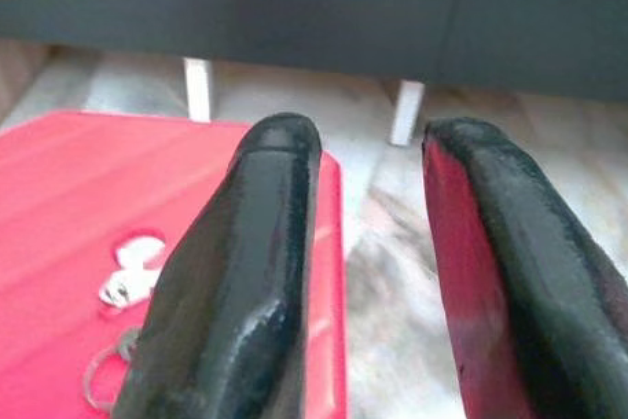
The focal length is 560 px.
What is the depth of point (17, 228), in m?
0.358
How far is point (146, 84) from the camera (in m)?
1.187
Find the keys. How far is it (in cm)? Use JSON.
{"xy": [121, 291], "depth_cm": 33.3}
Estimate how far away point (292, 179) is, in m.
0.070
